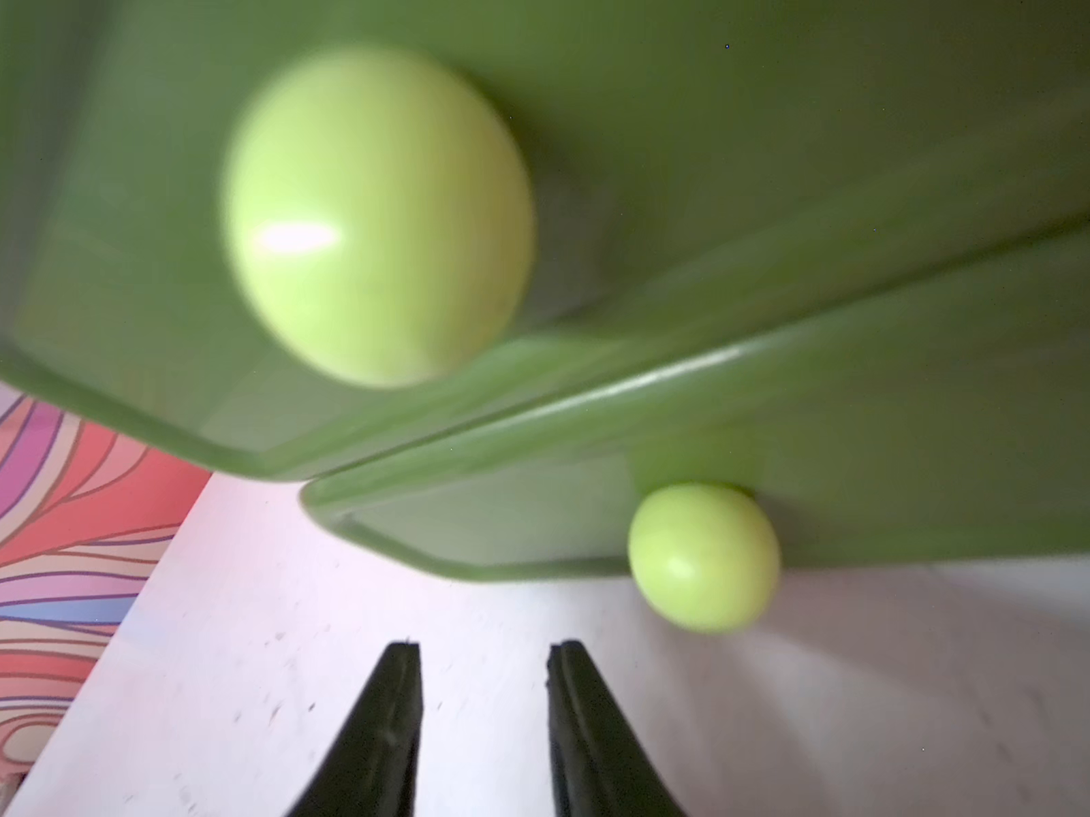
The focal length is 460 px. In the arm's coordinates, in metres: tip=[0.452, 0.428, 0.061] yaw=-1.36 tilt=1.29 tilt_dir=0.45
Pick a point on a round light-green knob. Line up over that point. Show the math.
Round light-green knob: pixel (703, 542)
Spot straight below the gripper: (597, 708)
Error right in the picture ≈ 0.047 m
Error up in the picture ≈ 0.011 m
Picture right, in the arm's axes = (cos(yaw), sin(yaw)) = (cos(-1.36), sin(-1.36)) = (0.209, -0.978)
Picture up, in the arm's axes = (-sin(yaw), cos(yaw)) = (0.978, 0.209)
Move = error right * picture right + error up * picture up = 0.047 * (0.209, -0.978) + 0.011 * (0.978, 0.209) = (0.021, -0.044) m
Target = tip + move = (0.452, 0.428) + (0.021, -0.044) = (0.473, 0.384) m
Length of the move = sqrt(0.021^2 + (-0.044)^2) = 0.049 m
Lined up to begin with (within 0.02 m)? 0.049 >= 0.02, so no
